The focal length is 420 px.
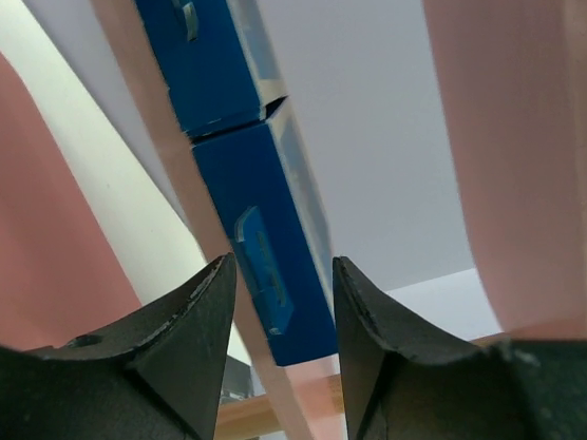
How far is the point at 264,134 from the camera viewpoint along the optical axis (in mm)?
161

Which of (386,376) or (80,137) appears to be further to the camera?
(80,137)

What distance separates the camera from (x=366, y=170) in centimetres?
60.3

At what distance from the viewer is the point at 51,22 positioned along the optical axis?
0.429 m

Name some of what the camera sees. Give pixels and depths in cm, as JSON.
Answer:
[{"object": "pink boards", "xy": [513, 147], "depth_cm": 22.4}, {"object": "blue packs", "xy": [265, 242], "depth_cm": 17.4}]

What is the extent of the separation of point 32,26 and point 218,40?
1.219 ft

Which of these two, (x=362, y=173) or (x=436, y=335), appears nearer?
(x=436, y=335)

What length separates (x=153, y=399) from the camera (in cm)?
6.9

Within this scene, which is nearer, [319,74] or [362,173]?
[319,74]

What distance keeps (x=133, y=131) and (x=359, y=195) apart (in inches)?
13.10

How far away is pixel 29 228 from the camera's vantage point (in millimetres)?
294

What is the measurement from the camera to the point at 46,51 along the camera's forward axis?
0.421 m

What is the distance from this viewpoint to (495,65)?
216 millimetres

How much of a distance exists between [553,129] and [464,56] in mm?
101

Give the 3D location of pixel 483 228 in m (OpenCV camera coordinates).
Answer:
(0.149, 0.007, 0.322)

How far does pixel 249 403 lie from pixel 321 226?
179 mm

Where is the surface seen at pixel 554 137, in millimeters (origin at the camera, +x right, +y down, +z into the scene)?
(116, -37, 181)

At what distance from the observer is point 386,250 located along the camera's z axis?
2.417 ft
